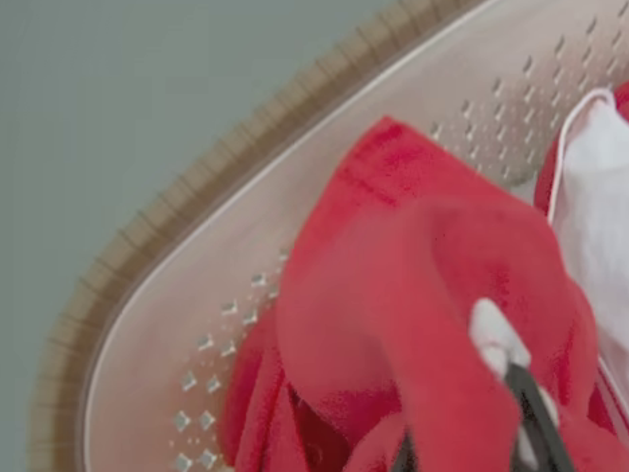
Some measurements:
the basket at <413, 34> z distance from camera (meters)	0.192
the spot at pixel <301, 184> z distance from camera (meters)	0.209
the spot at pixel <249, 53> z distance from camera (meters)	0.356
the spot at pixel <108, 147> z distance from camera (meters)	0.360
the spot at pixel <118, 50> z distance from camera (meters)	0.371
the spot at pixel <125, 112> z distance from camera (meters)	0.362
